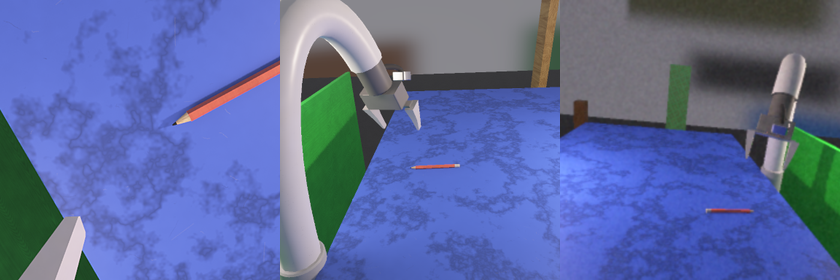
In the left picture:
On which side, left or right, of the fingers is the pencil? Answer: right
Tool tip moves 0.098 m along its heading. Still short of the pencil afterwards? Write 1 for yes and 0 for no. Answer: 1
